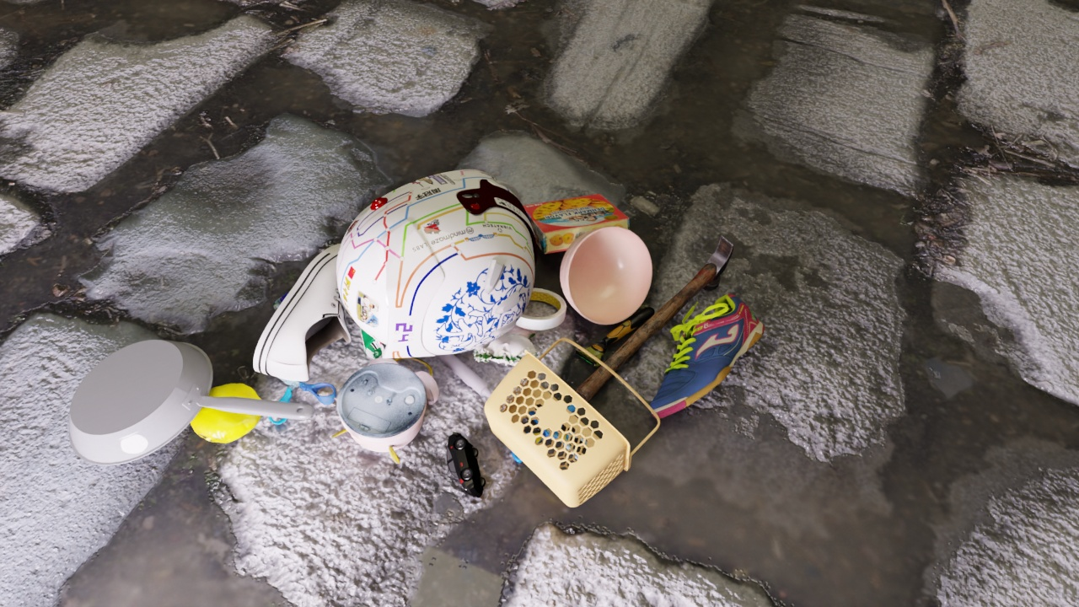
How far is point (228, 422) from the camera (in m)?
1.028
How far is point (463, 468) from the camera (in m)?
0.995
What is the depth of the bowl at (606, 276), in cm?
118.5
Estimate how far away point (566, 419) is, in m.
0.940
